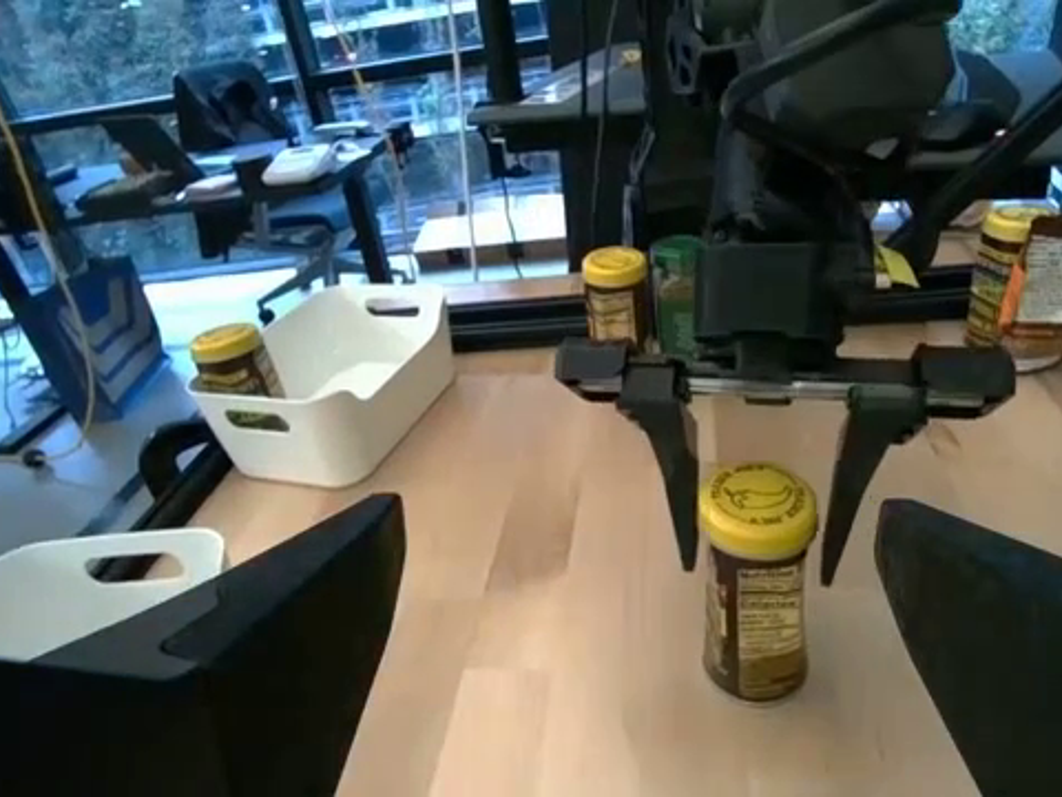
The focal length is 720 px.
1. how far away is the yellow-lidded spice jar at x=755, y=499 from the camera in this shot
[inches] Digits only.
11.6
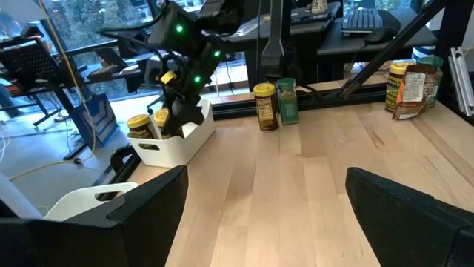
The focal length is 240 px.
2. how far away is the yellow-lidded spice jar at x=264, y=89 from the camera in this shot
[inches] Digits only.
21.3
